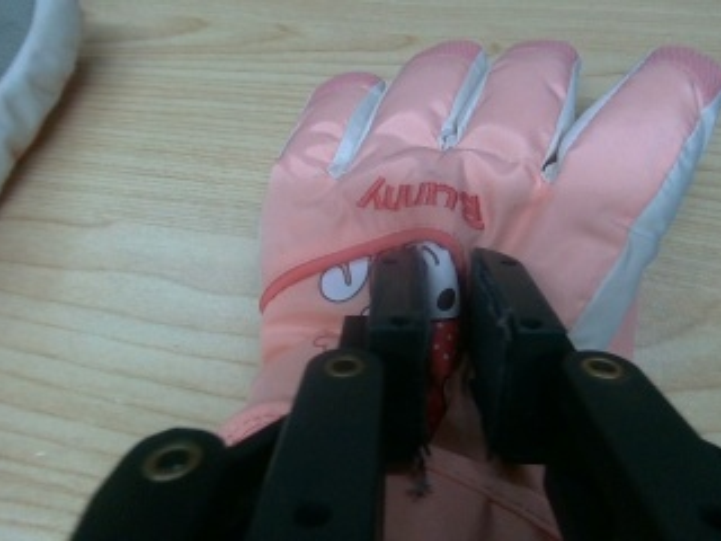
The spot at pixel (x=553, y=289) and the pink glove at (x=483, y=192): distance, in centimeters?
2.9 centimeters.
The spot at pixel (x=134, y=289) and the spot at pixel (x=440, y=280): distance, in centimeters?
9.6 centimeters.
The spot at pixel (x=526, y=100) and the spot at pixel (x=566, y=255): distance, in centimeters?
4.9 centimeters.
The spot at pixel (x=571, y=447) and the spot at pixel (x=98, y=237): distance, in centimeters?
14.9 centimeters.
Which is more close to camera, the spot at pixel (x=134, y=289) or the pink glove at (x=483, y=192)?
The pink glove at (x=483, y=192).
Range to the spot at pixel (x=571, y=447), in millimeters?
67 millimeters.
